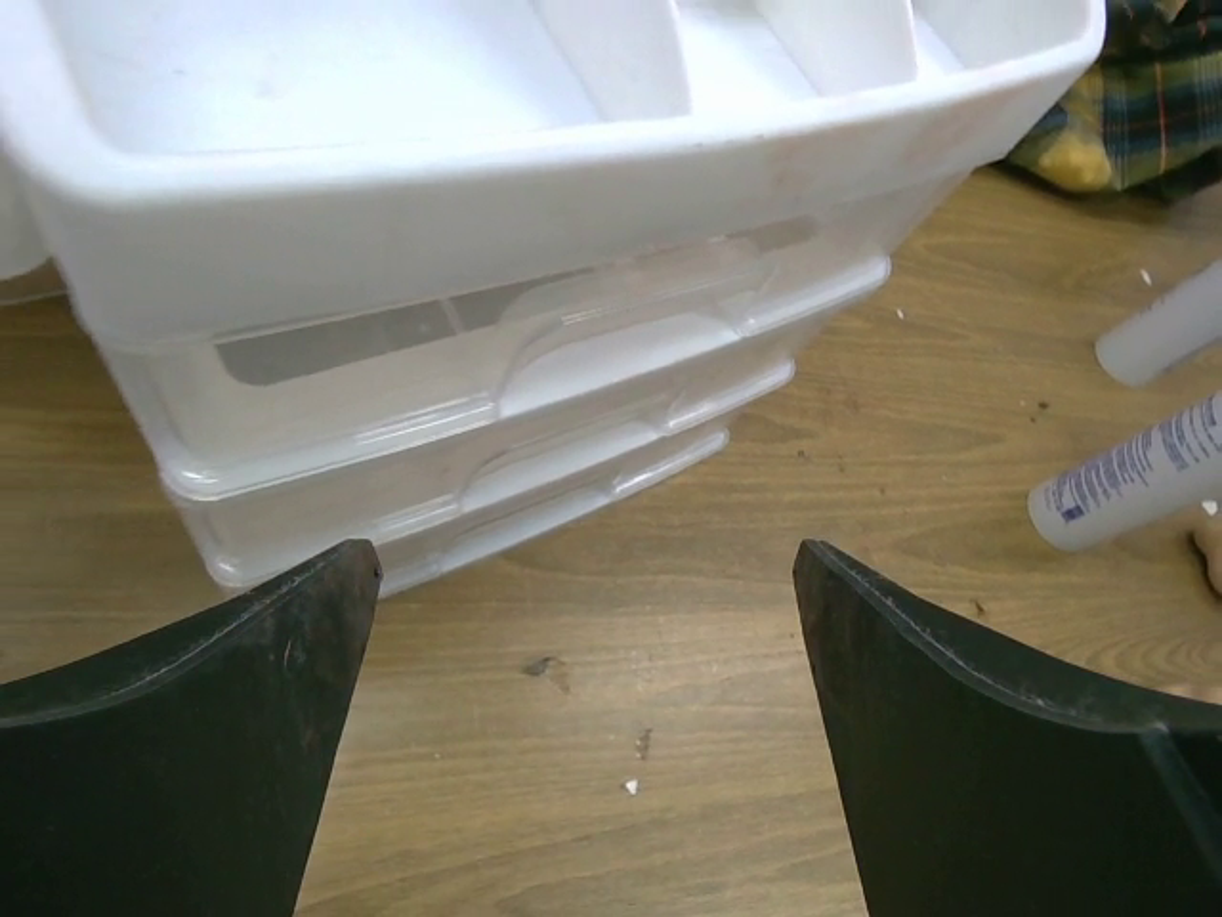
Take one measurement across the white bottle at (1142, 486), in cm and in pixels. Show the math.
Physical span ≈ 4.0 cm
Endpoints: (1121, 445), (1158, 516)
Apparent span = √((1158 - 1121)² + (516 - 445)²) = 80 px
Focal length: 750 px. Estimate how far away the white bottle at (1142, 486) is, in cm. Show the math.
Distance = focal length × physical span / apparent span = 750 × 4.0 / 80 = 37.5 cm
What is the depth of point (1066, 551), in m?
0.423
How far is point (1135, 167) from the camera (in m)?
0.556
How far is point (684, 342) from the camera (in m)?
0.219
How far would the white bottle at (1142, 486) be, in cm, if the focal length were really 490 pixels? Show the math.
Distance = focal length × physical span / apparent span = 490 × 4.0 / 80 = 24.5 cm
